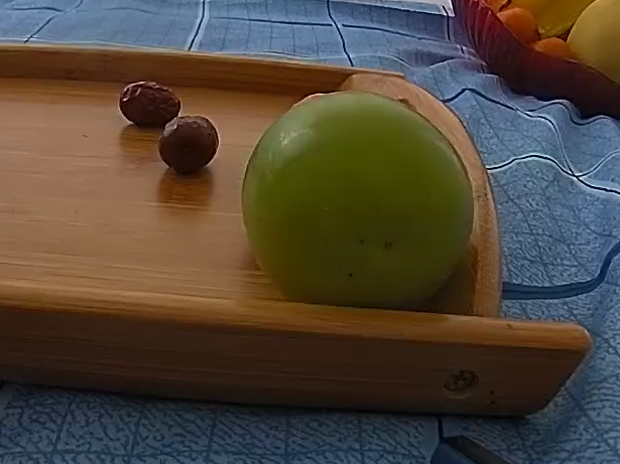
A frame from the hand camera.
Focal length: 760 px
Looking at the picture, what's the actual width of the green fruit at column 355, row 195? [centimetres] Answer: 5.6cm
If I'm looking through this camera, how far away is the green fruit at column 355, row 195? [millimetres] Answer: 167mm
